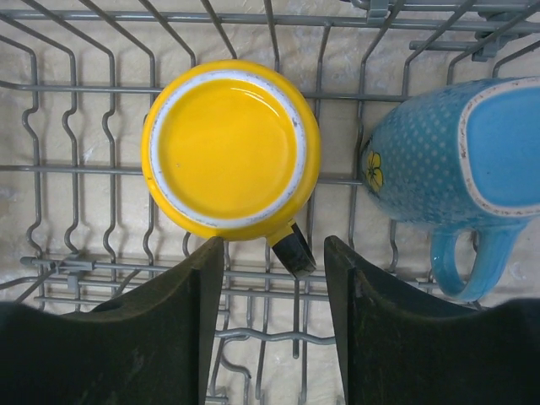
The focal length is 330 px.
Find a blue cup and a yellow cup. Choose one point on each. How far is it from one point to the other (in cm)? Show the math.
Blue cup: pixel (449, 164), depth ≈ 12.8 cm
Yellow cup: pixel (231, 147), depth ≈ 14.6 cm
Gap across the image ≈ 8.7 cm
Depth gap = 14.6 − 12.8 = 1.8 cm
Distance = √(gap across the image² + depth gap²) = √(8.7² + 1.8²) = 8.9 cm
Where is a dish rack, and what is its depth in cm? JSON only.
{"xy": [490, 24], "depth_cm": 17.0}
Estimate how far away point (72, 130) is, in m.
0.24
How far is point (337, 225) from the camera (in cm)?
23.7
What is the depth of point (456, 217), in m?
0.14
